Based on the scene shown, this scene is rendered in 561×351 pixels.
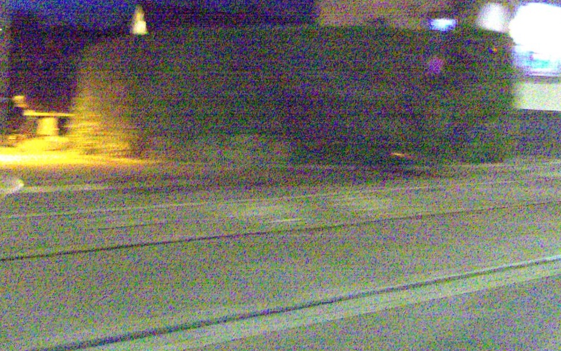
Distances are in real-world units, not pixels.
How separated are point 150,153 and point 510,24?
9.31m

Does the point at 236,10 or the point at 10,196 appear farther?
the point at 236,10

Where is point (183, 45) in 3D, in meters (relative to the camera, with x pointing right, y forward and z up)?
(-2.14, 12.92, 2.75)

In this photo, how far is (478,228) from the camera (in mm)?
6974

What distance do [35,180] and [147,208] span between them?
97.8 inches

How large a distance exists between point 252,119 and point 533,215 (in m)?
6.08

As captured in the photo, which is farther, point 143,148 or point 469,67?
point 143,148

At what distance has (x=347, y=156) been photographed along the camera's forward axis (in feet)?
39.0

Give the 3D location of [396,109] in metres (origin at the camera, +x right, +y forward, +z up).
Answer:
(2.25, 11.65, 1.25)

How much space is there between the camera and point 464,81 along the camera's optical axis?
12.1 meters

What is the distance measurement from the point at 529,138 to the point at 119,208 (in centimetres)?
1123

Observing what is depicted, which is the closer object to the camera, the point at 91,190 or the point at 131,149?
the point at 91,190

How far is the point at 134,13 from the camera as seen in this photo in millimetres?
45666

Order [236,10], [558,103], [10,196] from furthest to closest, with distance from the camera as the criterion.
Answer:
1. [236,10]
2. [558,103]
3. [10,196]

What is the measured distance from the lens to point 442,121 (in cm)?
1198

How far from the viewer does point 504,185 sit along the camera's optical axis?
32.2 ft

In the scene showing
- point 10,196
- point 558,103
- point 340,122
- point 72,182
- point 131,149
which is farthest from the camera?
point 131,149

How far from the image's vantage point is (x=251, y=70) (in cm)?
1224

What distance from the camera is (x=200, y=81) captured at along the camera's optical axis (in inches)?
498

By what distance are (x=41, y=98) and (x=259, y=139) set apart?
25480 millimetres

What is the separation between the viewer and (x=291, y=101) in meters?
11.8

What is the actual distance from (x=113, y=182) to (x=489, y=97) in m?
8.04

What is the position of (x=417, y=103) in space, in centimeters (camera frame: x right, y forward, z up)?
(266, 1167, 135)
